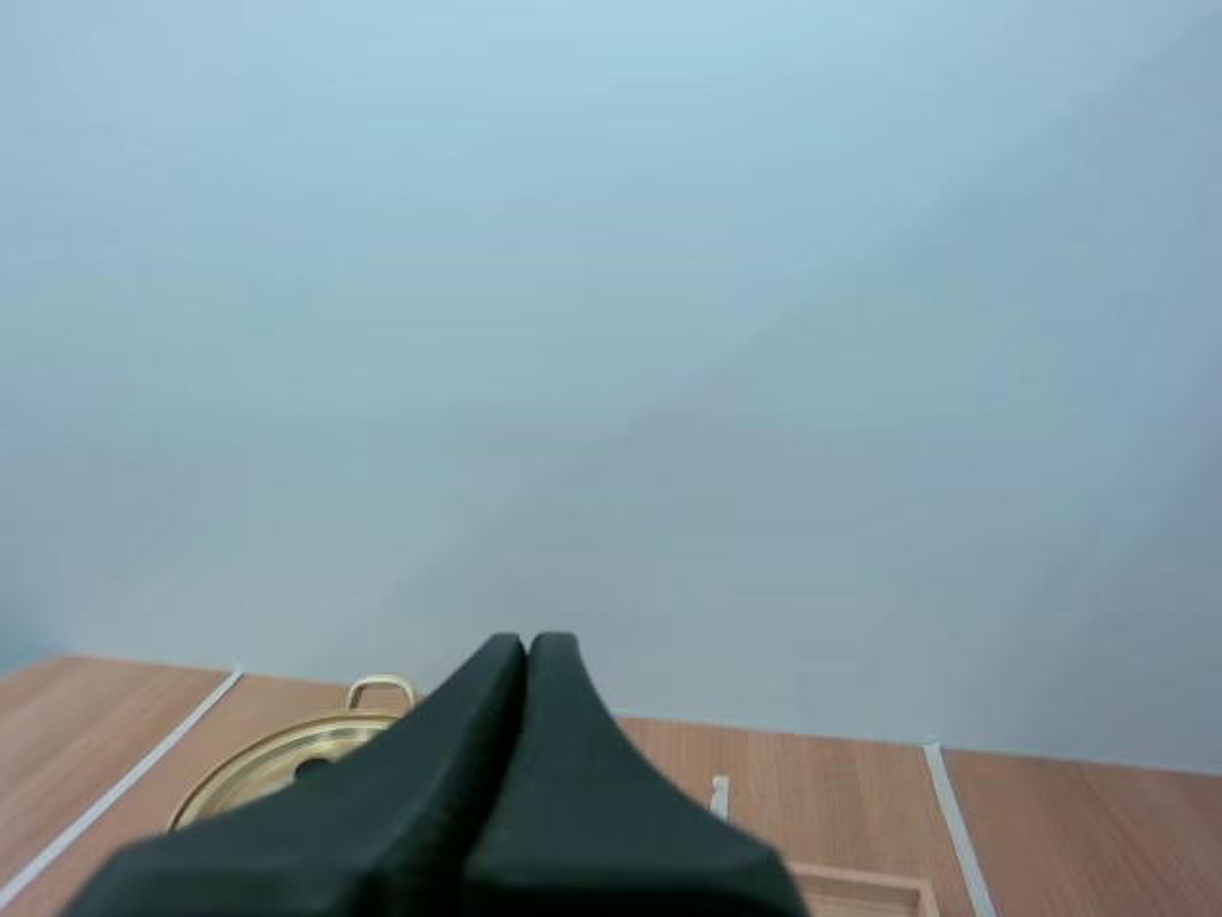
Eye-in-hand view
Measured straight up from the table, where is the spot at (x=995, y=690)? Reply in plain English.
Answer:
Its height is 0.058 m.
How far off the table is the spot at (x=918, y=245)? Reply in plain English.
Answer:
It's 0.385 m up.
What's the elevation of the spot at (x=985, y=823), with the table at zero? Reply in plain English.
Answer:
It's 0.000 m up.
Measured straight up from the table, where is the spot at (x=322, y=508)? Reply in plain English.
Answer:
Its height is 0.175 m.
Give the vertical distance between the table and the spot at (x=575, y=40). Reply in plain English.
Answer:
Its height is 0.506 m.
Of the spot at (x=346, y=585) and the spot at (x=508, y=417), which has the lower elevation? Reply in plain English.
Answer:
The spot at (x=346, y=585) is lower.
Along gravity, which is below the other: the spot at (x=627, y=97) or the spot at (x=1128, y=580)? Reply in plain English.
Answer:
It's the spot at (x=1128, y=580).
